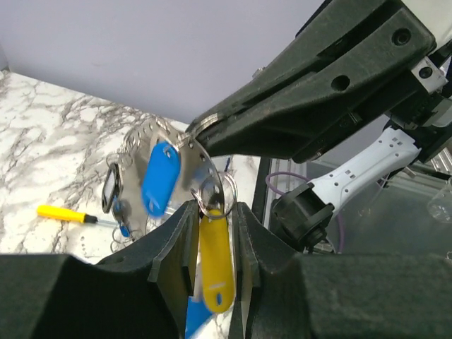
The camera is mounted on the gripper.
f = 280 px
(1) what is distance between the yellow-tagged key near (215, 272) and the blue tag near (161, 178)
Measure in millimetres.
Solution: 54
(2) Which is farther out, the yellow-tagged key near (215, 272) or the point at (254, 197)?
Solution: point at (254, 197)
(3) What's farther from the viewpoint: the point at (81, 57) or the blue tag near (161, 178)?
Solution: point at (81, 57)
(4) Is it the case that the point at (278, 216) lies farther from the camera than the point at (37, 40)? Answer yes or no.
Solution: No
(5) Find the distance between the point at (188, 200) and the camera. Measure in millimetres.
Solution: 141
